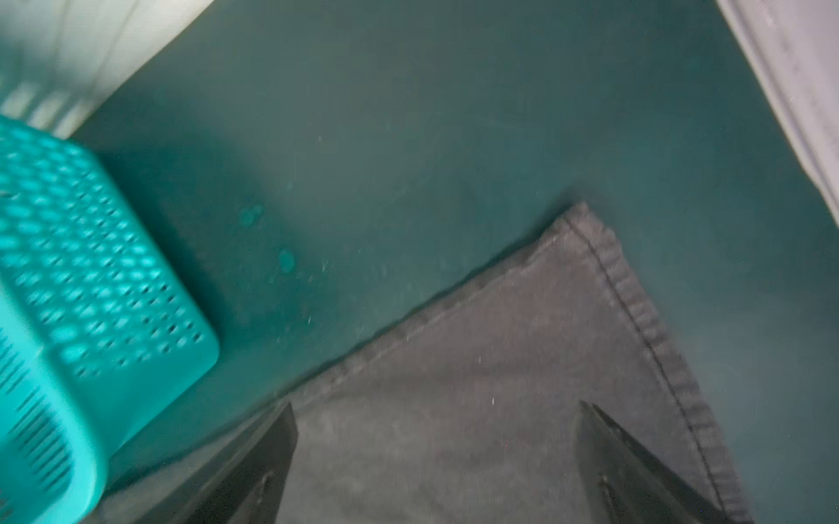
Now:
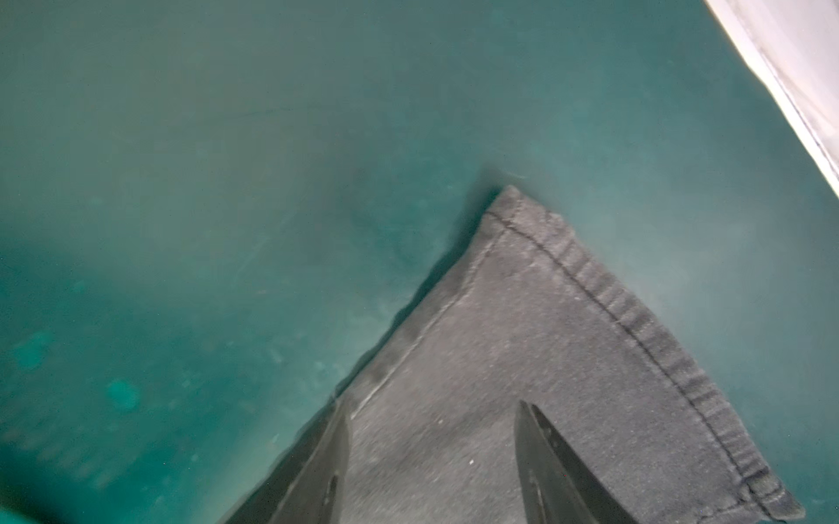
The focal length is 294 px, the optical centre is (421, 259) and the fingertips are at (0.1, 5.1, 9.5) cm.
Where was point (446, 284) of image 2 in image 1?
[515, 258]
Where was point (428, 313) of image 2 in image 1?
[496, 273]
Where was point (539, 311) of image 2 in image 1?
[578, 302]
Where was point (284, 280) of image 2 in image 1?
[407, 221]
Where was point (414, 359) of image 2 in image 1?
[476, 303]
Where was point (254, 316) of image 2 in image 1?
[380, 238]
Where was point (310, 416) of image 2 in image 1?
[390, 321]
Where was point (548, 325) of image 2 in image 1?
[582, 317]
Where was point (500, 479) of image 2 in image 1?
[509, 429]
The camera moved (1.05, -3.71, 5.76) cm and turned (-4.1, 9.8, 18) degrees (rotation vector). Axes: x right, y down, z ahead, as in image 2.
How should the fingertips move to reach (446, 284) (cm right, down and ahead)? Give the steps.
In image 1: (515, 258)
Lens distortion: small
With the camera's turn undone = (515, 258) rotated by (4.1, -9.8, -18) degrees = (455, 217)
Disparity in y = 217 − 284 = -67 px
Pixels from centre = 217 − 259 = -42 px
Depth = (focal length × move down − pixels from centre × move ahead) / disparity = (294 × (-3.71) − (-42) × 5.76) / (-67) = (-1090.74 − (-241.92)) / (-67) = -848.82 / (-67) = 12.7 cm
Right of the camera = (x − centre x) × depth / focal length = (446 − 421) × 12.7 / 294 = 1.1 cm
Down from the camera = (y − centre y) × depth / focal length = (284 − 259) × 12.7 / 294 = 1.1 cm
From the fingertips = (right, down, depth) − fingertips = (1.1, 1.1, 12.7) − (0.1, 5.1, 9.5) = (1.0, -4.0, 3.2) cm
Between the fingers? no
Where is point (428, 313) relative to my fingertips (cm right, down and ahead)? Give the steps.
In image 1: (496, 273)
Lens distortion: small
With the camera's turn undone = (496, 273) rotated by (4.1, -9.8, -18) degrees = (442, 237)
Disparity in y = 237 − 313 = -76 px
Pixels from centre = 237 − 259 = -22 px
Depth = (focal length × move down − pixels from centre × move ahead) / disparity = (294 × (-3.71) − (-22) × 5.76) / (-76) = (-1090.74 − (-126.72)) / (-76) = -964.02 / (-76) = 12.7 cm
Right of the camera = (x − centre x) × depth / focal length = (428 − 421) × 12.7 / 294 = 0.3 cm
Down from the camera = (y − centre y) × depth / focal length = (313 − 259) × 12.7 / 294 = 2.3 cm
From the fingertips = (right, down, depth) − fingertips = (0.3, 2.3, 12.7) − (0.1, 5.1, 9.5) = (0.2, -2.8, 3.2) cm
Between the fingers? no
